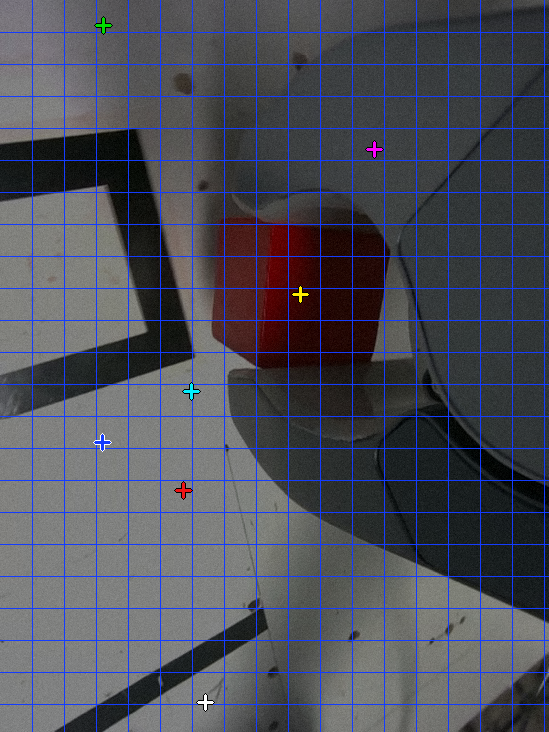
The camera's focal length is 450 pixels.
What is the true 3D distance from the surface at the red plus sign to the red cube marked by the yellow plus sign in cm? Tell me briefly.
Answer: That's roughly 14.7 cm.
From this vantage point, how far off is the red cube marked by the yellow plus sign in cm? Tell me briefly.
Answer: About 11.6 cm from the camera.
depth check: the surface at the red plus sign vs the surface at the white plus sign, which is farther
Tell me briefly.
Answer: Probably the surface at the white plus sign.
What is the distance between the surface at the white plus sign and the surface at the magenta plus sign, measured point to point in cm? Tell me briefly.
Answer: Around 32.3 cm, point to point.
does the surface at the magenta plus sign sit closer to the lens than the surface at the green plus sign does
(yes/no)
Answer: Yes
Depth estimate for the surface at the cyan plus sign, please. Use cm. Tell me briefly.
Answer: About 21.4 cm.
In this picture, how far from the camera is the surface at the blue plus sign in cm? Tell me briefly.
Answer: The camera is 20.0 cm from the surface at the blue plus sign.
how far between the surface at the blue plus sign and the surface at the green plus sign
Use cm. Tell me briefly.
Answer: About 16.3 cm apart.
